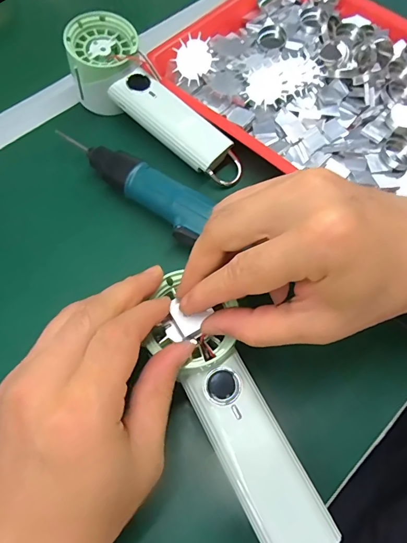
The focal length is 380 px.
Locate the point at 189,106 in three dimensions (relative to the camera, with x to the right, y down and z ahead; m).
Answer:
(-0.013, -0.151, 0.348)

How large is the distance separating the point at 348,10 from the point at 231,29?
13.4 cm

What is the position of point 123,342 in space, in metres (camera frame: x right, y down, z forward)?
(-0.038, 0.033, 0.180)

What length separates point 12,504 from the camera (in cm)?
15.2

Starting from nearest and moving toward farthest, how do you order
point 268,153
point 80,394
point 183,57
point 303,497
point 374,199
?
1. point 80,394
2. point 374,199
3. point 303,497
4. point 268,153
5. point 183,57

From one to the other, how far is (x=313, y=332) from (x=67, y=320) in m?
0.125

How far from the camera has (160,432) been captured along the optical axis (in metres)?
0.190

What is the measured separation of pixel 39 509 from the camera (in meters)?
0.147

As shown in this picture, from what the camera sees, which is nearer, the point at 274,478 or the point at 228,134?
the point at 274,478

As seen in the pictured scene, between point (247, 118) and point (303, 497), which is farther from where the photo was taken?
point (247, 118)

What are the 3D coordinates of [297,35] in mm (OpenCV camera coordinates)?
(104, -260, 419)

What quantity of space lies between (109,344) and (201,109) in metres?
0.255

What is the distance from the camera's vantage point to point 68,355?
0.173 m

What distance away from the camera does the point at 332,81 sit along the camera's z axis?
372 millimetres

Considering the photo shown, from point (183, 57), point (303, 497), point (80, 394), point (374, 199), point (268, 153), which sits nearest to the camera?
point (80, 394)

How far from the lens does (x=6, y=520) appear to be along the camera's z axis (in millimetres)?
151

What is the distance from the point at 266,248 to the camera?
0.569 ft

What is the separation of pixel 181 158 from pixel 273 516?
278 millimetres

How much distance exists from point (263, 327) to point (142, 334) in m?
0.064

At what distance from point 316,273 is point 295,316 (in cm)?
3.3

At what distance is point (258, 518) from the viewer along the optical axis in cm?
20.8

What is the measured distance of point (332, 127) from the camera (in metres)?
0.361

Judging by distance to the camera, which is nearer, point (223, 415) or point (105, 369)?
point (105, 369)
